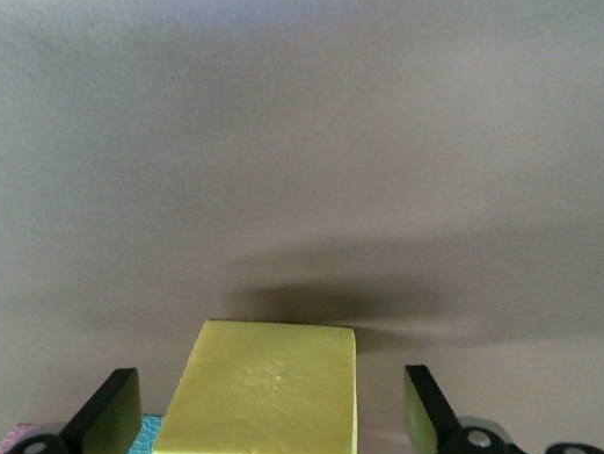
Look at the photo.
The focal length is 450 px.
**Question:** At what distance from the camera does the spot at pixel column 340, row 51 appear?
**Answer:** 13.0cm

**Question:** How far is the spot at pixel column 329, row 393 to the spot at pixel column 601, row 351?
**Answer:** 10.9cm

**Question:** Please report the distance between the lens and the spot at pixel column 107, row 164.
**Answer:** 15.9cm

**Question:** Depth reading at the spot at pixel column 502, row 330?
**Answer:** 17.4cm

